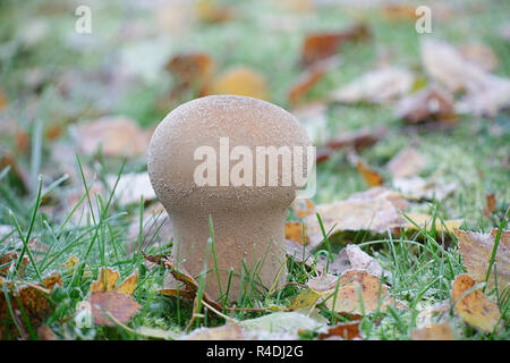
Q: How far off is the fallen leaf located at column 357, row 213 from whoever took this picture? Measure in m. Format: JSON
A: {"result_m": 0.447}
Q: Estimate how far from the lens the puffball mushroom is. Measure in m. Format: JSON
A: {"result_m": 0.351}
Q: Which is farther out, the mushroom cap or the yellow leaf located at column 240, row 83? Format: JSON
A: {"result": "yellow leaf"}
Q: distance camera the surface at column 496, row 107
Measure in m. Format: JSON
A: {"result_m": 0.610}
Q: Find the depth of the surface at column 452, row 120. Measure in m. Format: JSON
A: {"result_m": 0.620}
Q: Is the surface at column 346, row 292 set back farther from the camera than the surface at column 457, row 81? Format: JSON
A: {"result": false}
